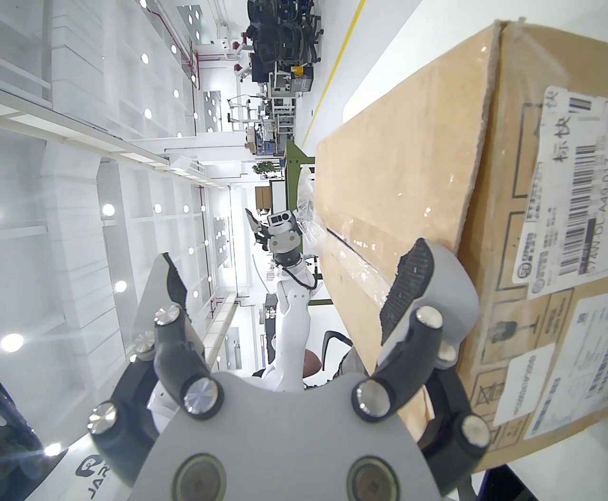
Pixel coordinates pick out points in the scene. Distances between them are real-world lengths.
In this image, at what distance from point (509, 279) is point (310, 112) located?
446.8 centimetres

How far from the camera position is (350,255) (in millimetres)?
216

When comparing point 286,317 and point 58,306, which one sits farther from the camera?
point 58,306

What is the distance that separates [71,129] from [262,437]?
16.763ft

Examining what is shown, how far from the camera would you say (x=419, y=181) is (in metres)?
0.10

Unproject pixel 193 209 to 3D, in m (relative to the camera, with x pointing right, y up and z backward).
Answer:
(-2.993, 0.870, -6.736)

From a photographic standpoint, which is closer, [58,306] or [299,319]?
[299,319]

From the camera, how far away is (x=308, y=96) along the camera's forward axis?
4103 millimetres

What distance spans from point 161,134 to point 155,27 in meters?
2.47

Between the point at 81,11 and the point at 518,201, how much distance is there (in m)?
6.13

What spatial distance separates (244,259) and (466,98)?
6.92 metres

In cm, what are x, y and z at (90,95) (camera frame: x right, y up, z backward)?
(-353.9, 250.1, -368.2)

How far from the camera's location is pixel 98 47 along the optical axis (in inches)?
144.27

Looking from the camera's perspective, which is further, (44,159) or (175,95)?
(175,95)

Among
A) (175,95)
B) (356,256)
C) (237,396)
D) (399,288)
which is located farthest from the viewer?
(175,95)

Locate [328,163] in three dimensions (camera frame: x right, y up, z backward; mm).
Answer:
(41, 90, -266)

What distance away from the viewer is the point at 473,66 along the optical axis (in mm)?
67

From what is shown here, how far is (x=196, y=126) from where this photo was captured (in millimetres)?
6605

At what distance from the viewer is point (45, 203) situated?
3.29 metres

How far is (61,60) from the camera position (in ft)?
10.38

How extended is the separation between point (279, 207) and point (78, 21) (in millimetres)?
4952

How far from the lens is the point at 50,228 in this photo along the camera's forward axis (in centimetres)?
334.7

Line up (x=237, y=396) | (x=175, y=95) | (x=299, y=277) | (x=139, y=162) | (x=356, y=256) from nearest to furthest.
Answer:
1. (x=237, y=396)
2. (x=356, y=256)
3. (x=299, y=277)
4. (x=139, y=162)
5. (x=175, y=95)
